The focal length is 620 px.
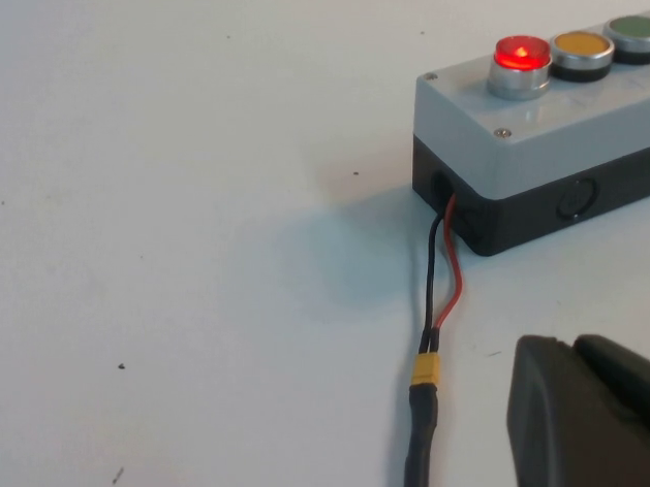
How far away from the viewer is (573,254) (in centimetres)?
30.2

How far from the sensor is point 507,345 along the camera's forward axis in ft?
0.873

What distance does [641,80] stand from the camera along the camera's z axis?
28.7 centimetres

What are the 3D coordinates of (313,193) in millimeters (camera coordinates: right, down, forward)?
(-6, -29, 357)

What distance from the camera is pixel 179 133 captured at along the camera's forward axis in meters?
0.417

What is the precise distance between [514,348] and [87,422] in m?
0.178

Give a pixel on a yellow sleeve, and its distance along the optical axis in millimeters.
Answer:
(425, 369), 253 millimeters

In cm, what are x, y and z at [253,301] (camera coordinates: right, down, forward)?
(-3.4, 2.8, 29.7)

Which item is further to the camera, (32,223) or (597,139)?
(32,223)

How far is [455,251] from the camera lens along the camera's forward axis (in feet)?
1.023

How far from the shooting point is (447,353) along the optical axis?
0.872 feet

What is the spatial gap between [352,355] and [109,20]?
44.5 centimetres

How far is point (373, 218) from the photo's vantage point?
336 millimetres

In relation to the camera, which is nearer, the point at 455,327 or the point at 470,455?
the point at 470,455

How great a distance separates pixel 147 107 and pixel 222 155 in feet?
0.298

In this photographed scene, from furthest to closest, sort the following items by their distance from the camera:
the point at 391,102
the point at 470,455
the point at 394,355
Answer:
the point at 391,102
the point at 394,355
the point at 470,455

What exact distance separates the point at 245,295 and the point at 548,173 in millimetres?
150

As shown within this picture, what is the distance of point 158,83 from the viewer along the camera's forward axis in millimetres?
473
